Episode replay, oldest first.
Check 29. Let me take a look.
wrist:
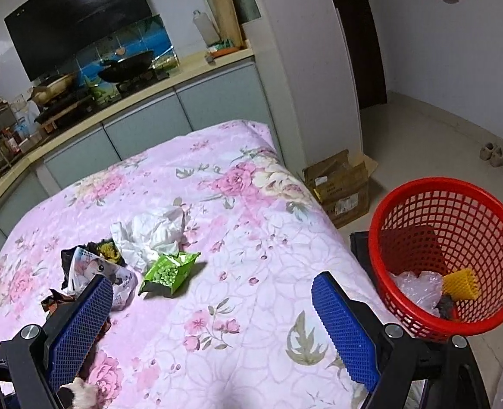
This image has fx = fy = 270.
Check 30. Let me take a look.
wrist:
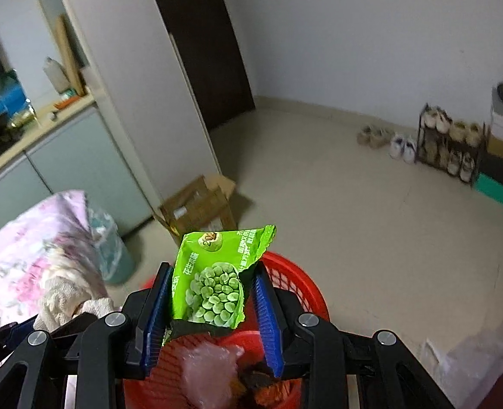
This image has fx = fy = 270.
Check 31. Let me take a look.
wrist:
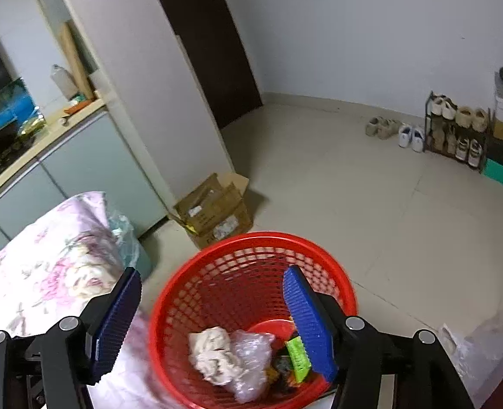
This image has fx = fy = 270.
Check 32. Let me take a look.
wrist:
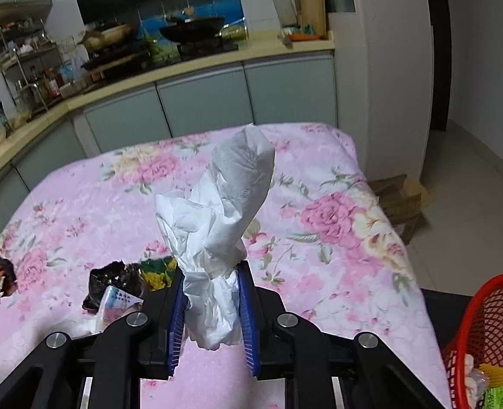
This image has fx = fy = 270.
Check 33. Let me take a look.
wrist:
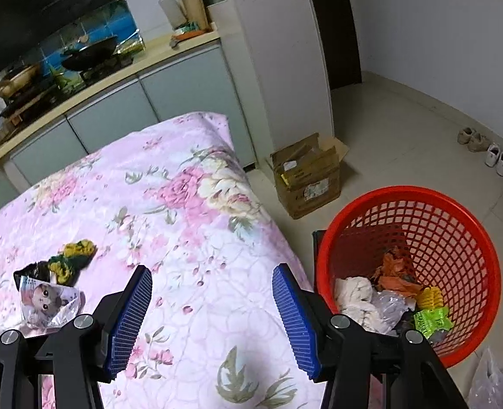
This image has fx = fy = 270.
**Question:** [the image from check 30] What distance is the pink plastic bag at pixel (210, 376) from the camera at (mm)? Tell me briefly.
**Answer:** That's 244 millimeters.

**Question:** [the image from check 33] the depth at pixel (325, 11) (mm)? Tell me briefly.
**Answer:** Pixel (325, 11) sits about 1625 millimeters away.

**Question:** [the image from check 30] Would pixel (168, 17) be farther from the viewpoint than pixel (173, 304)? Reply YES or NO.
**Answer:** YES.

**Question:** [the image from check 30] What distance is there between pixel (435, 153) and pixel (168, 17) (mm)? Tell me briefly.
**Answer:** 1960 millimeters

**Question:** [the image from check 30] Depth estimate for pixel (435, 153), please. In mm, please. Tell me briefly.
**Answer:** The depth is 1200 millimeters.

